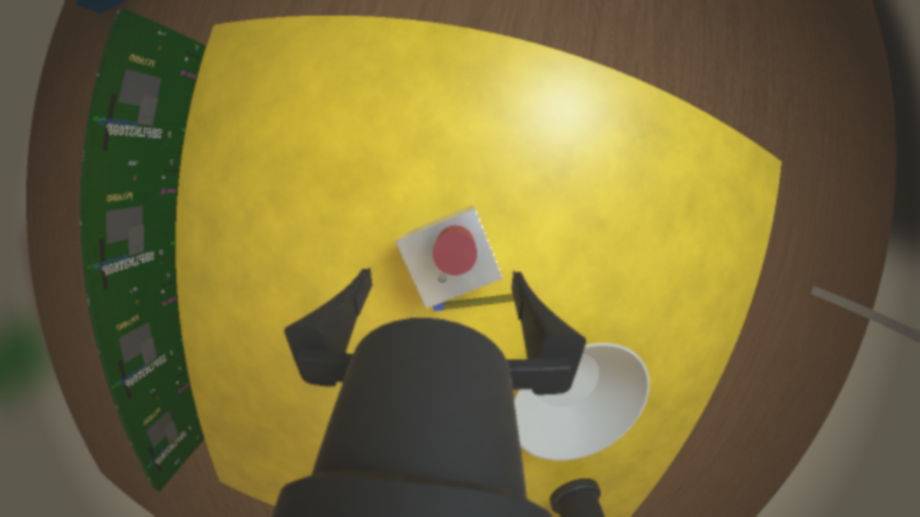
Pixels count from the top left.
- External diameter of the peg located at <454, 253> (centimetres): 3.5
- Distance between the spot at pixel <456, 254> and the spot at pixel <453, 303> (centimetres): 12.0
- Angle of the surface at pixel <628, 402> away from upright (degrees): 32
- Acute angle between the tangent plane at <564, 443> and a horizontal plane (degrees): 57
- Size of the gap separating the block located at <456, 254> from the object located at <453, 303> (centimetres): 1.4
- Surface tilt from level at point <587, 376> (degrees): 0
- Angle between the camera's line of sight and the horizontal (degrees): 78
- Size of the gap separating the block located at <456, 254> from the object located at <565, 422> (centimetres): 10.0
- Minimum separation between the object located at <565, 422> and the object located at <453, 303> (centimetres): 7.2
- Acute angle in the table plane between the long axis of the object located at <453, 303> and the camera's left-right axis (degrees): 7
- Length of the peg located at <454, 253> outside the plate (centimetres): 4.4
